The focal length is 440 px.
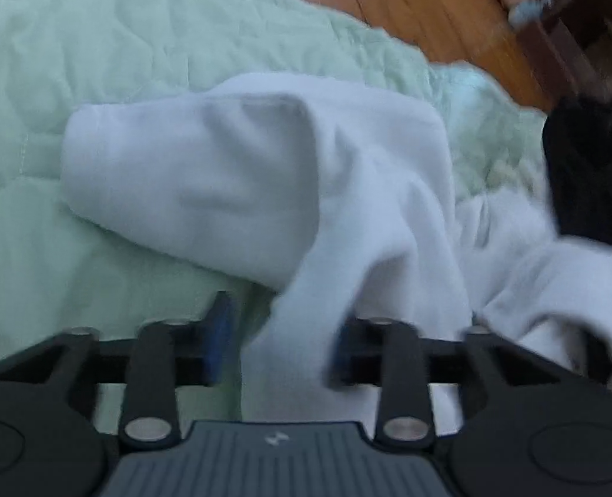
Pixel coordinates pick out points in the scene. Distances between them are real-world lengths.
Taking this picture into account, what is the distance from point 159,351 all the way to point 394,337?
53mm

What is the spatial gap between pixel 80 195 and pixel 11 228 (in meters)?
0.03

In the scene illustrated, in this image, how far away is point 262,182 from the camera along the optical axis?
0.580ft

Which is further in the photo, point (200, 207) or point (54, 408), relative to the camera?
point (200, 207)

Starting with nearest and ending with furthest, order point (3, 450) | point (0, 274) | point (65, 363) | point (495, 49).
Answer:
1. point (3, 450)
2. point (65, 363)
3. point (0, 274)
4. point (495, 49)

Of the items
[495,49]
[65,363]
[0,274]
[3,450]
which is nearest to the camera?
[3,450]

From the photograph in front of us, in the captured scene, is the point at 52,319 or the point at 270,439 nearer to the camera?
the point at 270,439

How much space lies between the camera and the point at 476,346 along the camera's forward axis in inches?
3.63

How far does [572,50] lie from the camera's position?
85.9 cm

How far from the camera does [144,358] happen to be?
8.4cm

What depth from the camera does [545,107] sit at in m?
0.84

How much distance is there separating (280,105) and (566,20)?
116.3 cm

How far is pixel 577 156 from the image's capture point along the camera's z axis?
34.7 centimetres

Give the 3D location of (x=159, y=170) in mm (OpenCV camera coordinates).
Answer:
(-57, -30, 164)

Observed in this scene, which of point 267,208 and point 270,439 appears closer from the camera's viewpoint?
point 270,439

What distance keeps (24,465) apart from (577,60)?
1178mm

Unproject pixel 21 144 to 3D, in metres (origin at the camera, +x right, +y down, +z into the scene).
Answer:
(-0.117, -0.041, 0.150)

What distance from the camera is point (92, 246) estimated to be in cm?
16.0

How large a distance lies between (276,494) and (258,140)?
0.482ft

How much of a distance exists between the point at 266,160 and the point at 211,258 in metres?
0.05

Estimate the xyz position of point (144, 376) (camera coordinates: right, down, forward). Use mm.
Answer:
(-30, 25, 77)

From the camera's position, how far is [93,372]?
0.08 meters

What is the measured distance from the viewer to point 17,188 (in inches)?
5.76
